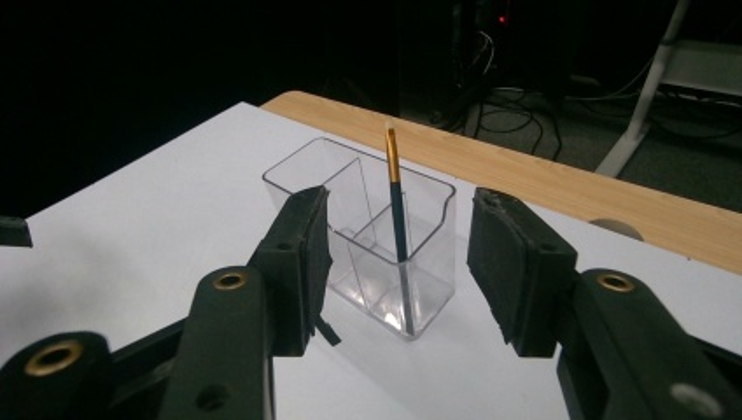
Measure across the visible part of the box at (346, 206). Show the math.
Physical size ≈ 15.5 cm
Edge pixels: (281, 161), (454, 280)
Apparent size = √((454 − 281)² + (280 − 161)²) = 210 px
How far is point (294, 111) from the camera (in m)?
0.62
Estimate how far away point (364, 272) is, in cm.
24.6
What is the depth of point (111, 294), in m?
0.35
